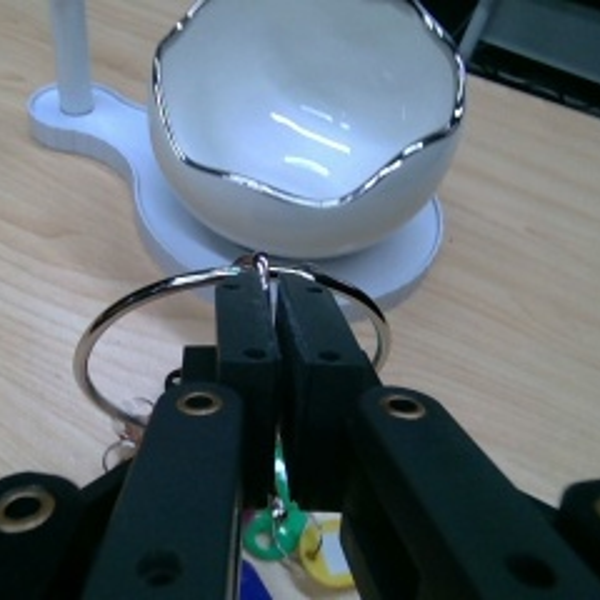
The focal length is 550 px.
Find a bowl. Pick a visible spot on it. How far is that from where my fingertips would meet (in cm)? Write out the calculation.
Where the fingertips would meet: at (267, 331), depth ≈ 11.2 cm
Bowl: at (308, 101), depth ≈ 28.6 cm
Ahead = object depth - fingertip depth = 28.6 - 11.2 = 17.4 cm
Right of the fingertips ≈ 3.6 cm
Down from the fingertips ≈ -11.1 cm
Total distance = sqrt(ahead^2 + right^2 + down^2) = sqrt(17.4^2 + 3.6^2 + (-11.1)^2) = 21.0 cm
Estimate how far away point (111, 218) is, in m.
0.291
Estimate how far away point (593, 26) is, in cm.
130.0
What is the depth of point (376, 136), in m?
0.276
